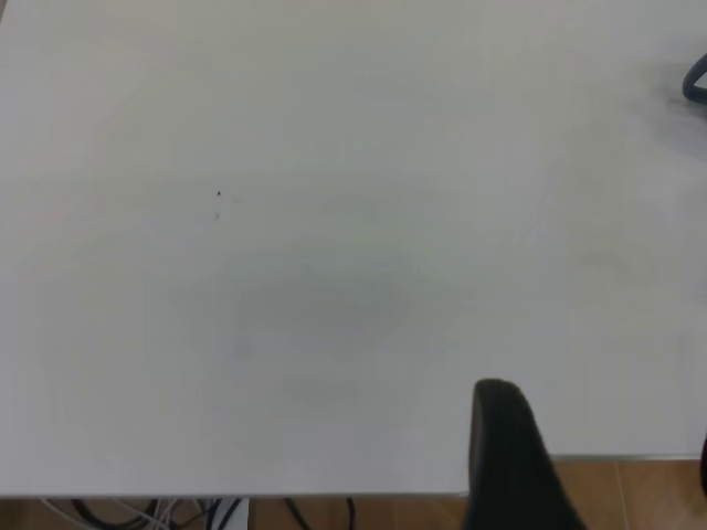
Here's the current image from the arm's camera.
Estimate the distance between the camera and the point at (392, 113).
approximately 0.589 m

At what distance from the camera does the point at (106, 425) appear?
approximately 0.467 m

Determine whether the point at (420, 33) is positioned farther from the camera than the point at (517, 383). (Y/N)
Y

Which is the more distant of the point at (74, 216) and the point at (444, 456)?
the point at (74, 216)

